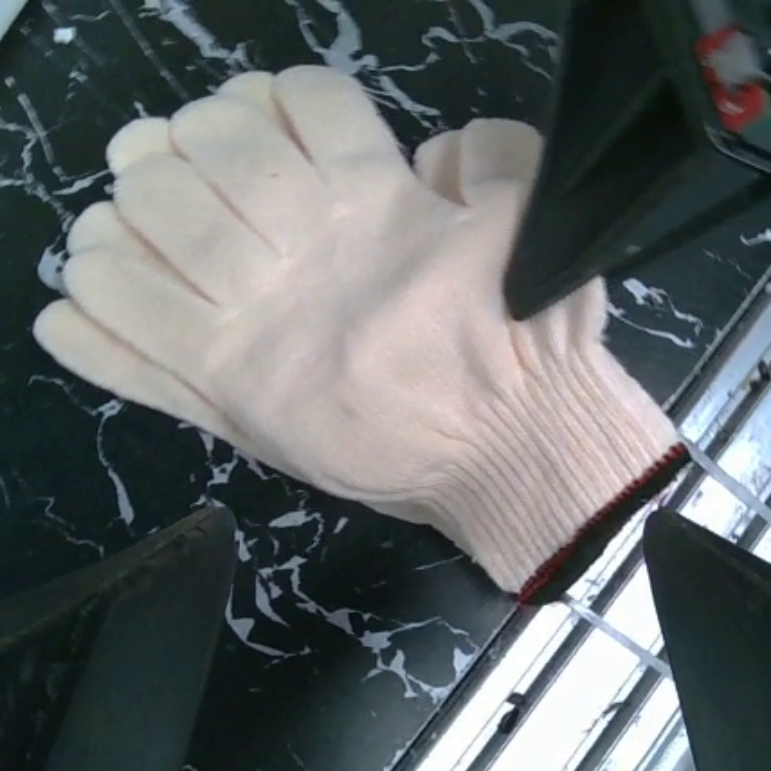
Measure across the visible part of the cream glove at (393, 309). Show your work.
Real span ≈ 13.8 cm
Opposite edges: (306, 481), (489, 121)
Span in the image = √((489 − 306)² + (481 − 121)²) = 404 px
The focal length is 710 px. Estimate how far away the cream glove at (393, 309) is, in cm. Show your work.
Depth = focal length × real span ÷ span in the image = 710 × 13.8 ÷ 404 = 24.3 cm
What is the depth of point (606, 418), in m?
0.202
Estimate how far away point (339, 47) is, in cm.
26.7
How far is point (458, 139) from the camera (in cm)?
24.8
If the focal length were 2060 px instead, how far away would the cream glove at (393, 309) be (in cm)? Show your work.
Depth = focal length × real span ÷ span in the image = 2060 × 13.8 ÷ 404 = 70.4 cm
